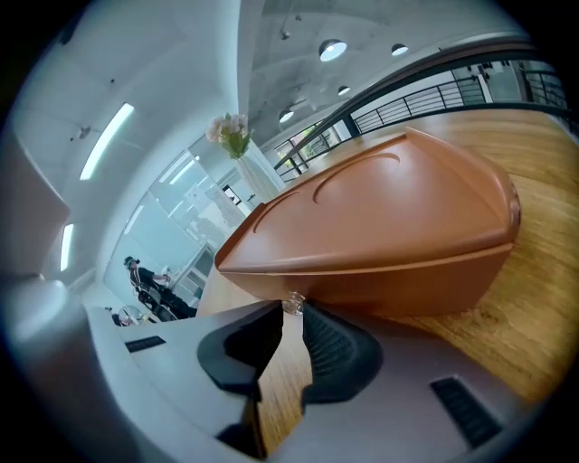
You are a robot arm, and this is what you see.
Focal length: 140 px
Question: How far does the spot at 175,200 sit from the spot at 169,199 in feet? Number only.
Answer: 0.4

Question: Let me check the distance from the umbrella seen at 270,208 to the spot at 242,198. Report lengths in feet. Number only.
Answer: Not visible

